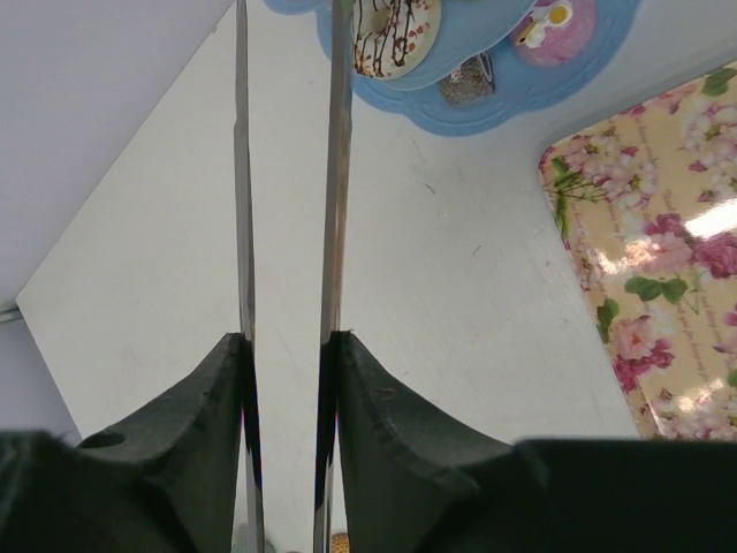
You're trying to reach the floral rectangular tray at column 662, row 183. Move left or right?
right
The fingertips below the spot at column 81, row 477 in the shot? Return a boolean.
false
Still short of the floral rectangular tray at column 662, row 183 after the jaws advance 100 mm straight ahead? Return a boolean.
true
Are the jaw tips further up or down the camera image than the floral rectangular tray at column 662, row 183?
down
